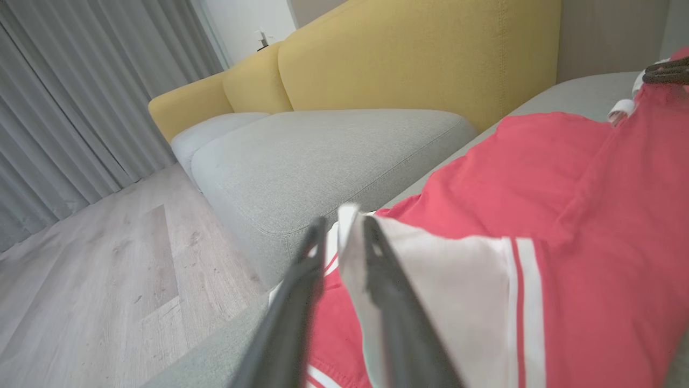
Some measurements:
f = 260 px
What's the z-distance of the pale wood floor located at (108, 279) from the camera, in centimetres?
Somewhere near 116.9 centimetres.

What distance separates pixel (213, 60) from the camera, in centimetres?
Its depth is about 291.9 centimetres.

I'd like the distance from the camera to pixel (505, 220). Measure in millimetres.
The depth is 222 millimetres.

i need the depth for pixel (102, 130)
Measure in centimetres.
Its depth is about 250.8 centimetres.

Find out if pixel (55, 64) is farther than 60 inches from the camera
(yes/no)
yes

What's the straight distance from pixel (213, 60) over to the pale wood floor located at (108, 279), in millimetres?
Straight line: 2679 millimetres.

